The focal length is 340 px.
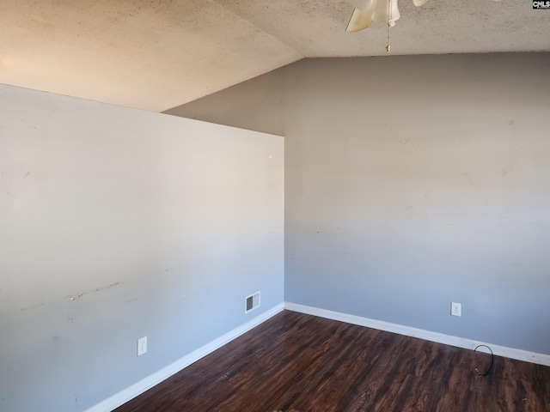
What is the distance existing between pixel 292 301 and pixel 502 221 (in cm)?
226

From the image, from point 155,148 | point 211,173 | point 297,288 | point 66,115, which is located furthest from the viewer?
point 297,288

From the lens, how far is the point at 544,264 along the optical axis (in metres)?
2.78

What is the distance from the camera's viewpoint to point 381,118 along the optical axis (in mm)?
3369

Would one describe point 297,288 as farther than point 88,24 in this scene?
Yes

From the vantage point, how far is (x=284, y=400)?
93.0 inches

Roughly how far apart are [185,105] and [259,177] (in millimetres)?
1867

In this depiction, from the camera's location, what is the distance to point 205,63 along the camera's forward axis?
3.48 m

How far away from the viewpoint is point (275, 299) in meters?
3.89

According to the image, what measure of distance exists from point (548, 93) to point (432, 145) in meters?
0.91

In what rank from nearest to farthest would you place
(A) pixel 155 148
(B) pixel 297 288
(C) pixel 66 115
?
1. (C) pixel 66 115
2. (A) pixel 155 148
3. (B) pixel 297 288

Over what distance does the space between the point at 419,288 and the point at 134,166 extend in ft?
8.97

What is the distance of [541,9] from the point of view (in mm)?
2037

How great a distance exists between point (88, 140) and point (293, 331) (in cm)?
253

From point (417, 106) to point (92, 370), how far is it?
3.31 m

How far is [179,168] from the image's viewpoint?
8.63ft

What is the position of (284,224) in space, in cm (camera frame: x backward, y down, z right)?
(-399, 22, 12)

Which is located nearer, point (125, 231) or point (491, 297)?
point (125, 231)

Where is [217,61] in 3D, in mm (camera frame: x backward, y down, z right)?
(-3475, -1474, -582)

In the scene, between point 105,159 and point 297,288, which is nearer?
point 105,159

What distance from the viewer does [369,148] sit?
344cm

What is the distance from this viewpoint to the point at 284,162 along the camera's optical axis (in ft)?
13.0

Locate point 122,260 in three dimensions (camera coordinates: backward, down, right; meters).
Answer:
(-2.24, 0.36, -1.00)
